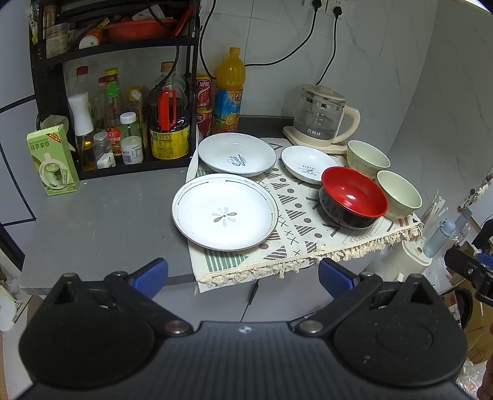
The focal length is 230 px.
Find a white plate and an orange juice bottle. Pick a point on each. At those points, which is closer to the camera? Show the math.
White plate: at (221, 211), depth ≈ 45.1 cm
Orange juice bottle: at (228, 88), depth ≈ 57.0 cm
Comparison: 45.1 < 57.0
Answer: white plate
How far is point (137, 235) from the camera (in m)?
0.394
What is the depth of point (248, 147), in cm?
62.6
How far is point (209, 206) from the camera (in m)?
0.456
